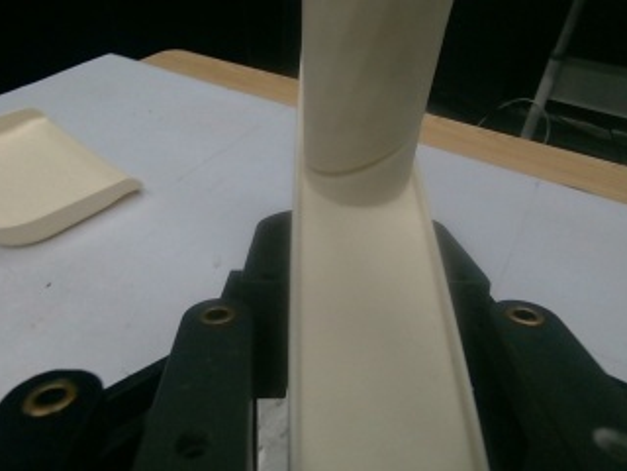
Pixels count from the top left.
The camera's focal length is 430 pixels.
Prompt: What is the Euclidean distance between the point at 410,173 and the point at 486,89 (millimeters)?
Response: 1709 millimeters

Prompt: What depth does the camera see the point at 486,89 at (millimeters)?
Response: 1594 millimeters

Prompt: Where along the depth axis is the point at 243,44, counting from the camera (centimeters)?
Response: 133.8 centimeters

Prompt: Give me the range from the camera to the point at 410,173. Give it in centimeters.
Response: 9.7 centimeters

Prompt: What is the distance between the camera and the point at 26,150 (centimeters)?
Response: 36.2 centimeters

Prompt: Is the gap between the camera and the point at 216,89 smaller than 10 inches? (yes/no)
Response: no

